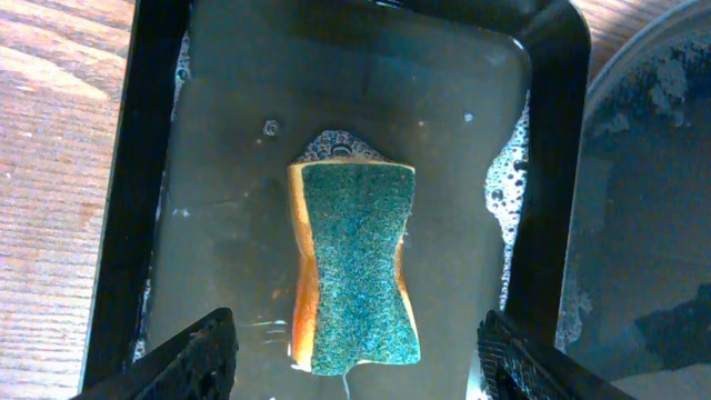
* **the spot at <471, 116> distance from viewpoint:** 19 cm
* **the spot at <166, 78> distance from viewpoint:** 15 cm
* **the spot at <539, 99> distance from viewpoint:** 19 cm
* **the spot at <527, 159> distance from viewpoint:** 19 cm
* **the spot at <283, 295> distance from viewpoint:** 17 cm
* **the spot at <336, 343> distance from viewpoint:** 15 cm
